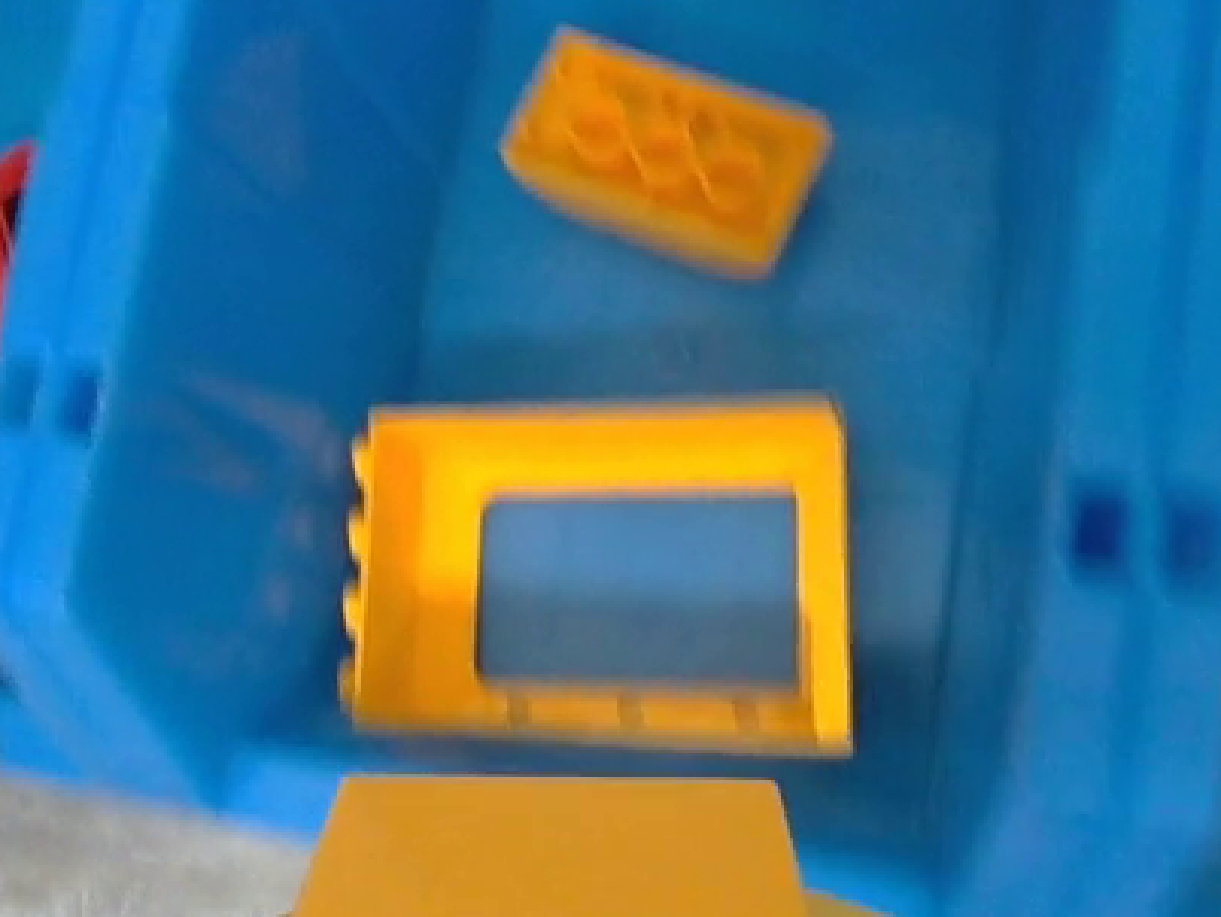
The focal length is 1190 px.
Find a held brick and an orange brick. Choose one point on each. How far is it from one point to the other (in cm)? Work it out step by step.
Held brick: pixel (548, 903), depth ~ 7.1 cm
Orange brick: pixel (660, 150), depth ~ 25.4 cm
Difference in the image plane ~ 10.6 cm
Depth difference = 25.4 - 7.1 = 18.3 cm
Straight-line distance = sqrt(difference in the image plane**2 + depth difference**2) = sqrt(10.6**2 + 18.3**2) = 21.1 cm
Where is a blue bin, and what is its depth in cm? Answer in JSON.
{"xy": [141, 675], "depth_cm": 19.0}
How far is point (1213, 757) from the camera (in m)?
0.132
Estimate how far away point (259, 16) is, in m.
0.201
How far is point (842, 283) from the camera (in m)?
0.259
